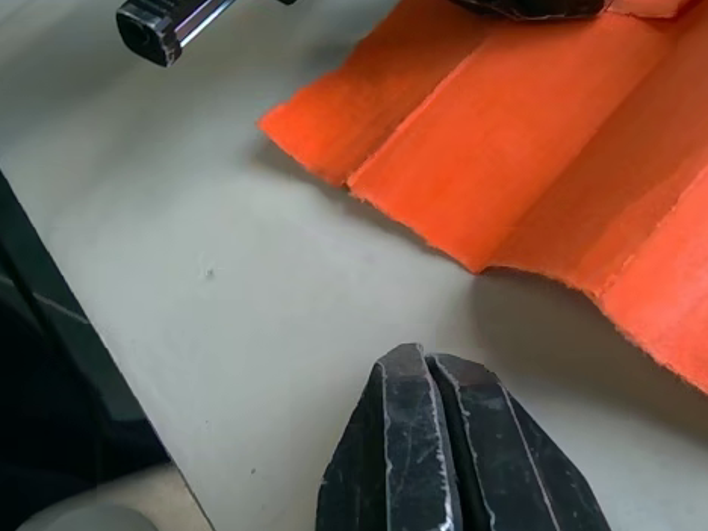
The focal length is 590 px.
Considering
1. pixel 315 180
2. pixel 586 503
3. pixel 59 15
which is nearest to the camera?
pixel 586 503

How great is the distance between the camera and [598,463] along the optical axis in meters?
0.086

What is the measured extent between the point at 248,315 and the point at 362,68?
0.070 m

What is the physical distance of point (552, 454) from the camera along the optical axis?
2.66 inches

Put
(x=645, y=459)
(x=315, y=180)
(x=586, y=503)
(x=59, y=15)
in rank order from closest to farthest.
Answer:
(x=586, y=503) → (x=645, y=459) → (x=315, y=180) → (x=59, y=15)

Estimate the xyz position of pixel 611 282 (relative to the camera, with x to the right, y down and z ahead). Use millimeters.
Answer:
(36, 2, 80)

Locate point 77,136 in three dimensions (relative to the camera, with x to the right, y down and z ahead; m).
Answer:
(-0.082, -0.038, 0.182)

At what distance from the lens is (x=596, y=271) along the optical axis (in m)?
0.083

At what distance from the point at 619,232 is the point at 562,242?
1.0cm

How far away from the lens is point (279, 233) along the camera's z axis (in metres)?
0.134

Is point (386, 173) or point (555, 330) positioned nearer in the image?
point (555, 330)

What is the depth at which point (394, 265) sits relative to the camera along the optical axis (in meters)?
0.120

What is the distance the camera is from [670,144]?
95 millimetres

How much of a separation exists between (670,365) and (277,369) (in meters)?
0.069

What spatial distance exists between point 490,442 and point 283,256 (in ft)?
0.245

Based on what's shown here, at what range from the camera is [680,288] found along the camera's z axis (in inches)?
3.24

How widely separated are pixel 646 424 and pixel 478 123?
70 mm

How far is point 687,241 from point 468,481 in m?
0.051

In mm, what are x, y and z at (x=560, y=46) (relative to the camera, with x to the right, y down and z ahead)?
(45, -48, 129)

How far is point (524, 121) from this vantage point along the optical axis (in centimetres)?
12.3

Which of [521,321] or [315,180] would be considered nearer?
[521,321]

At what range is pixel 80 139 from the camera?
0.180 m
